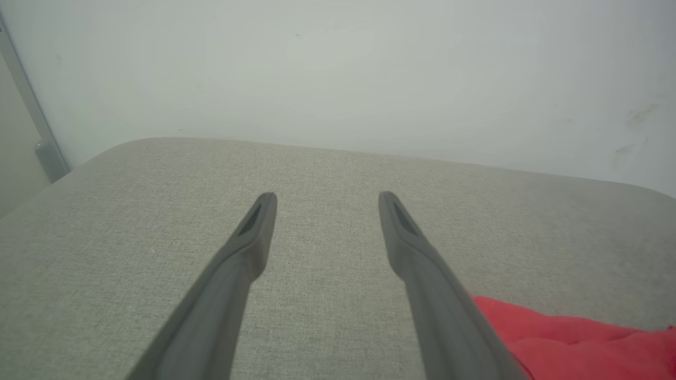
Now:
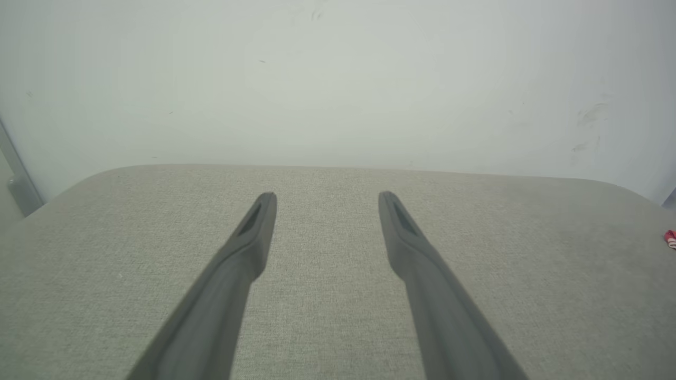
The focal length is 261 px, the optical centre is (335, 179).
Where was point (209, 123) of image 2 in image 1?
[238, 98]
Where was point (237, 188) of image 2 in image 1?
[268, 167]
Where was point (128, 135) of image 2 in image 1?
[155, 105]
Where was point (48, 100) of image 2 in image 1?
[77, 65]
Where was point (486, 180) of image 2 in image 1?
[528, 178]
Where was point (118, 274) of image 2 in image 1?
[150, 249]
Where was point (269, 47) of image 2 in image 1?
[305, 19]
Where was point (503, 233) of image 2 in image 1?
[553, 235]
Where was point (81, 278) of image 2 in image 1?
[112, 250]
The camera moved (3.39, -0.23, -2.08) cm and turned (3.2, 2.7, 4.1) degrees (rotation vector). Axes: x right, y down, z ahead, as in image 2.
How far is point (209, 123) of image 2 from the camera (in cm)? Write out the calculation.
Match in image 1: (238, 98)
Lens distortion: small
With the camera's turn undone = (238, 98) rotated by (-3.2, -2.7, -4.1) degrees = (220, 120)
Disparity in x = 220 - 209 = 11 px
Pixels from centre = 220 - 335 = -115 px
Depth = (focal length * move right - pixels from centre * move ahead) / disparity = (261 * 3.39 - (-115) * (-2.08)) / 11 = (884.79 - 239.2) / 11 = 645.59 / 11 = 58.7 cm
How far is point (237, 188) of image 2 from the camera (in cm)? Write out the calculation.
Match in image 1: (268, 167)
Lens distortion: small
With the camera's turn undone = (268, 167) rotated by (-3.2, -2.7, -4.1) degrees = (255, 187)
Disparity in x = 255 - 237 = 18 px
Pixels from centre = 255 - 335 = -80 px
Depth = (focal length * move right - pixels from centre * move ahead) / disparity = (261 * 3.39 - (-80) * (-2.08)) / 18 = (884.79 - 166.4) / 18 = 718.39 / 18 = 39.9 cm
